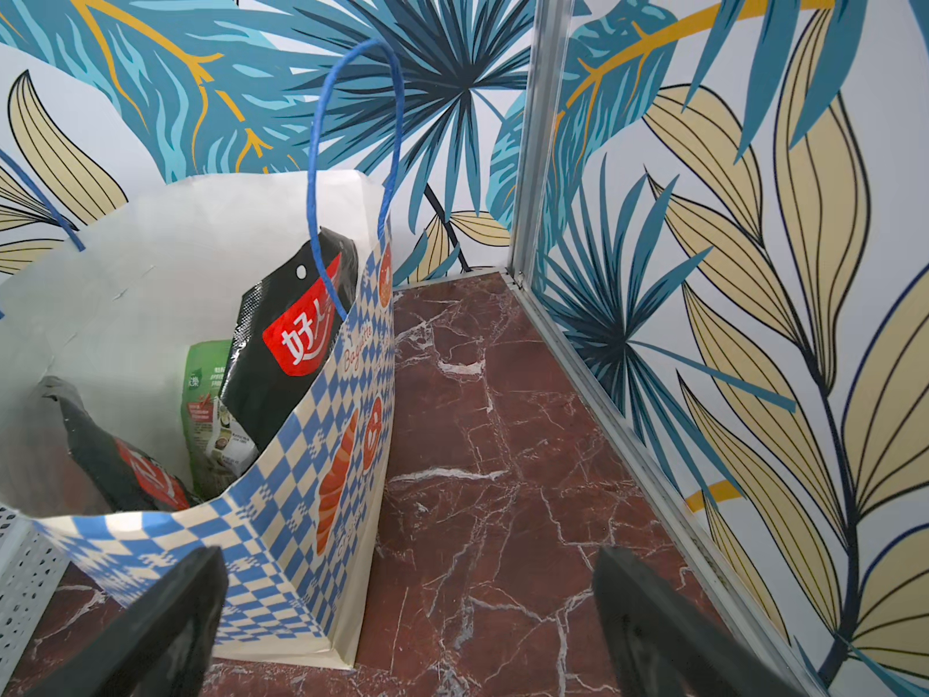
If the camera wanted to lean toward the green packet at <221, 446>, which way would it lean, left or right?
Answer:
left
Moving straight at a fixed speed, which of the dark packet at <136, 485> or the green packet at <221, 446> would take the camera fewer seconds to touch?
Answer:
the dark packet
